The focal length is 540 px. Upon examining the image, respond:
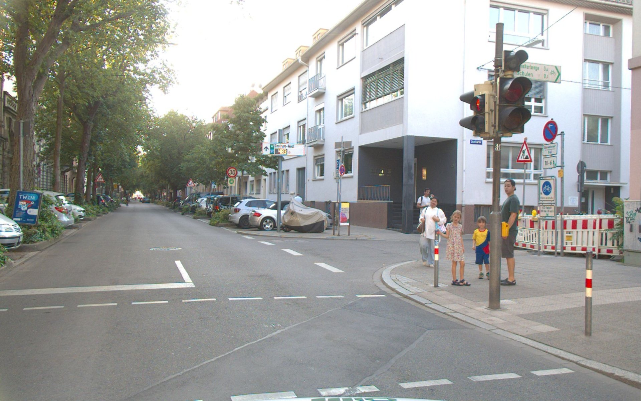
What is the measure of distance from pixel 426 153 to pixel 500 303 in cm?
1922

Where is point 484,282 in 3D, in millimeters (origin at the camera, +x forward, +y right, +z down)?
(9719, 2869, 1467)

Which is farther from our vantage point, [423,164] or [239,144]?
[239,144]

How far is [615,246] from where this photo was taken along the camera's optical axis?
44.7ft

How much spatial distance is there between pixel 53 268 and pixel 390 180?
65.9 ft

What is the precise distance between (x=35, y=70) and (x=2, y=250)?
23.6 feet

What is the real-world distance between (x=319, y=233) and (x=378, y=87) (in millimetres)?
8689

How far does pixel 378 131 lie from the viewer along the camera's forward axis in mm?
26049

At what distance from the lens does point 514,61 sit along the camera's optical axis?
24.9 feet

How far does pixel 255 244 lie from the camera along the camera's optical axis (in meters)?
16.7

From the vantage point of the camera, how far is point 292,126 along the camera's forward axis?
4060 centimetres

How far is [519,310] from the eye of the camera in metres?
7.54

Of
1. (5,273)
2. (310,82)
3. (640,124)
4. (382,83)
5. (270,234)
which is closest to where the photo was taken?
(5,273)

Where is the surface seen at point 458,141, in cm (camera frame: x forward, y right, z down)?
(2394, 589, -236)

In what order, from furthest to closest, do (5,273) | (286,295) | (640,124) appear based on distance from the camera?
(640,124) > (5,273) > (286,295)

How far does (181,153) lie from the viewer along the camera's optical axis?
62.7 metres

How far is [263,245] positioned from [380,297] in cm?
810

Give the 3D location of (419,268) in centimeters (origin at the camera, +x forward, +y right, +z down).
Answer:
(1158, 200, 145)

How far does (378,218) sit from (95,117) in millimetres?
18875

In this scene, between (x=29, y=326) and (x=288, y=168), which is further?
(x=288, y=168)

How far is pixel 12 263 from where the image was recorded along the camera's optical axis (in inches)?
431

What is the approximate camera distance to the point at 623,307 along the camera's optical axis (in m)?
7.56
